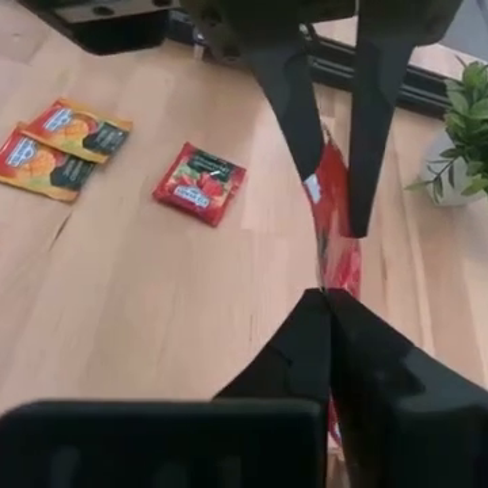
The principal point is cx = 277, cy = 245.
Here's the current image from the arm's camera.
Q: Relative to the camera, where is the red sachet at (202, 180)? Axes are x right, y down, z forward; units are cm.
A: (-7.0, -5.7, 41.7)
